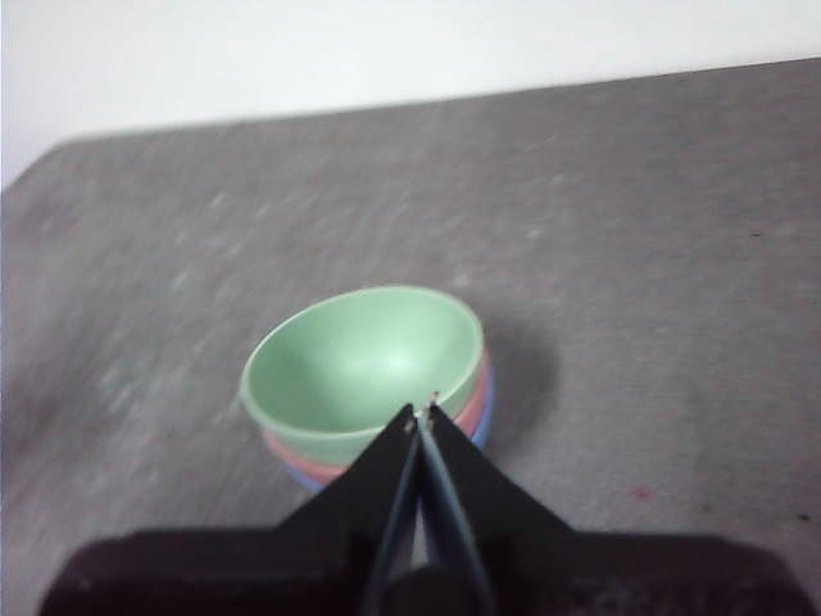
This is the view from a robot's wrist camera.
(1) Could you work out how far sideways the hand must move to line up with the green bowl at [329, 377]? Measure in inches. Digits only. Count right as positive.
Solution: -3
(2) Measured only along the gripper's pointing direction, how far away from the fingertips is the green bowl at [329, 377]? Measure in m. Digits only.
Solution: 0.27
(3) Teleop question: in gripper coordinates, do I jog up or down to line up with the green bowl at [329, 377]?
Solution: down
